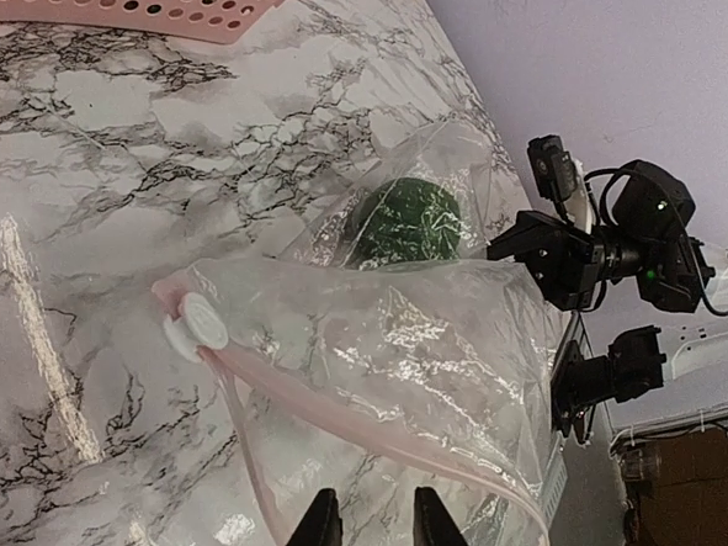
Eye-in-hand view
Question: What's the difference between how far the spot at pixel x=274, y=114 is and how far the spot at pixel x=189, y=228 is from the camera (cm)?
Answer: 7.4

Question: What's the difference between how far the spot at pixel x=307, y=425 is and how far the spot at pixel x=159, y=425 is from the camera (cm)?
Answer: 5.6

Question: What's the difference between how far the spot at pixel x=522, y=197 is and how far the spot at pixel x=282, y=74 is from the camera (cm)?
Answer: 36.7

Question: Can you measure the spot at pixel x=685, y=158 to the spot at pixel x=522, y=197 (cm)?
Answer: 30.8

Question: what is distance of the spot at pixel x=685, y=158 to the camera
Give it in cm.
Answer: 54.1

